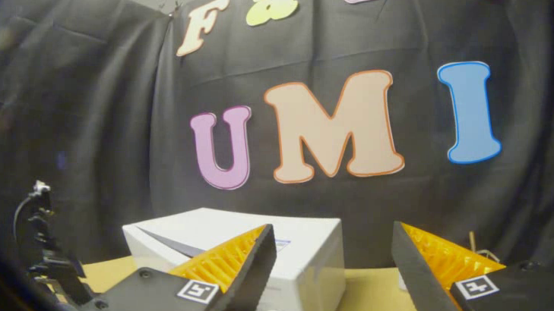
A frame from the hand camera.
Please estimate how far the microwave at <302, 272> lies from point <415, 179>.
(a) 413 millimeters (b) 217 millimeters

a

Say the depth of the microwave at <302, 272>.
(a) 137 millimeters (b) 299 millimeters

b

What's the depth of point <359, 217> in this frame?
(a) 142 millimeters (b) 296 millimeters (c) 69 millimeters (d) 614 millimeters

d

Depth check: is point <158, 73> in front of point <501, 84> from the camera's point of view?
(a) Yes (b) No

b

